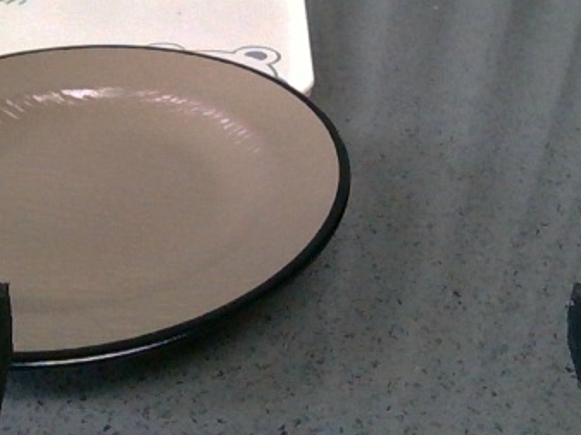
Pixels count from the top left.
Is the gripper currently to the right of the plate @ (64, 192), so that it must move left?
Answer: yes
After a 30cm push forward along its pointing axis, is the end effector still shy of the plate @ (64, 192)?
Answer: no
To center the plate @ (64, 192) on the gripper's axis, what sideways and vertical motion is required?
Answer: left: 8.0cm, then down: 10.7cm
